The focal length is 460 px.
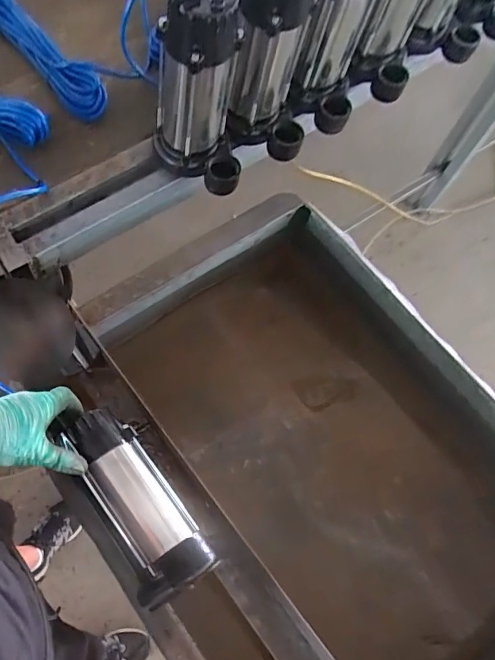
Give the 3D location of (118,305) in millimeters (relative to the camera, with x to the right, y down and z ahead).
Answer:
(-202, -30, 707)

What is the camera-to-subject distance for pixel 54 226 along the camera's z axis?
75.4 centimetres

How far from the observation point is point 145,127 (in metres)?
0.884

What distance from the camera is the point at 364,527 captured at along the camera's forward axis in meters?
0.794

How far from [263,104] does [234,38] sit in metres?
0.177

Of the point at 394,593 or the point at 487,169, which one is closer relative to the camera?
the point at 394,593

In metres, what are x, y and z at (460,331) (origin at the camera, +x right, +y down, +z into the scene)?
(0.768, 0.047, 1.938)

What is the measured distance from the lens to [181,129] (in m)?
0.795

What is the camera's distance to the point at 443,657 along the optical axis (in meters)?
0.665

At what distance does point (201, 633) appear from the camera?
683 mm

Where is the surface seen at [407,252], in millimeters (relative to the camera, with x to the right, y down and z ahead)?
(562, -242, 1952)

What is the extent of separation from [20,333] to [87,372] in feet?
0.699

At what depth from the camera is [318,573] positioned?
0.761 m

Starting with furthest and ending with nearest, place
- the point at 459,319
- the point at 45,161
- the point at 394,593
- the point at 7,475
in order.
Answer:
the point at 459,319 > the point at 7,475 > the point at 45,161 > the point at 394,593

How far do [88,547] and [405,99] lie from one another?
7.766 feet

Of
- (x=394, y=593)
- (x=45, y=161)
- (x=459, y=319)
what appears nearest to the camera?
(x=394, y=593)

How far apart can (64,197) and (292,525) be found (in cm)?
68.5

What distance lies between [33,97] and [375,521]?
0.948 metres

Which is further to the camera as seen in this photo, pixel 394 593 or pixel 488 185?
pixel 488 185

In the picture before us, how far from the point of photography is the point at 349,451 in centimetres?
81.8

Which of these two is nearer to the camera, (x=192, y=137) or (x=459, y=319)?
(x=192, y=137)

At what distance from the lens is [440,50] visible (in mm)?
1106

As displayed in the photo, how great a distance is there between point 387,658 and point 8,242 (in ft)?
2.953
